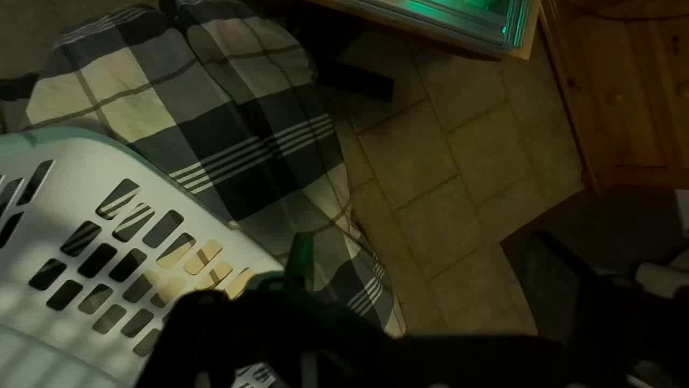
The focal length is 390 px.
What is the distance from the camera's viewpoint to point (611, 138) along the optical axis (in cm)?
147.5

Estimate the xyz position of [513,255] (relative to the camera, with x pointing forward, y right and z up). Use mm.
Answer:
(1528, 642, -229)

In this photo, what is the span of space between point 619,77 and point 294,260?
155.7cm

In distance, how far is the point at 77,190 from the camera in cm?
48.2

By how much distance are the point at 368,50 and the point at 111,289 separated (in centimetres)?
102.7

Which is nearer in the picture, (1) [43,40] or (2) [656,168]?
(1) [43,40]

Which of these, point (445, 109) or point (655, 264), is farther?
point (655, 264)

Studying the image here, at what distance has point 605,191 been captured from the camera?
1.593 m

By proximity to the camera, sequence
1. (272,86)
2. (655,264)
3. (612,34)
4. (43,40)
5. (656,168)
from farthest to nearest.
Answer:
1. (655,264)
2. (656,168)
3. (612,34)
4. (43,40)
5. (272,86)

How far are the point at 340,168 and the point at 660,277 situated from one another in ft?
5.067

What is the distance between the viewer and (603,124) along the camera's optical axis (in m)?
1.471

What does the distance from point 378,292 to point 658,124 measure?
1198 millimetres

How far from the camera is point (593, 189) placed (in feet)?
5.195

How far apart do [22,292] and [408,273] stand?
111.7 cm

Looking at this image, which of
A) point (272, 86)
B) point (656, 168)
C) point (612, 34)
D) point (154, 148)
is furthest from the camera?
point (656, 168)

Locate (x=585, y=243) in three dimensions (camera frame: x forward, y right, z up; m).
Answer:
(1.597, 0.964, -0.189)

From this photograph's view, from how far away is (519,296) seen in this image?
1.556 meters

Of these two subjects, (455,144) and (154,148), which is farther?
(455,144)

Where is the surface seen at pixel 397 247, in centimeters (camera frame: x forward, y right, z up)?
(138.7, 17.7, -17.9)

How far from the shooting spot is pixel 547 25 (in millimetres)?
1411

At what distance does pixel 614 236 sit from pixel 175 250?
1.722 m

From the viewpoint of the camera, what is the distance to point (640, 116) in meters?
1.329

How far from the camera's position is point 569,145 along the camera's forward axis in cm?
154.4
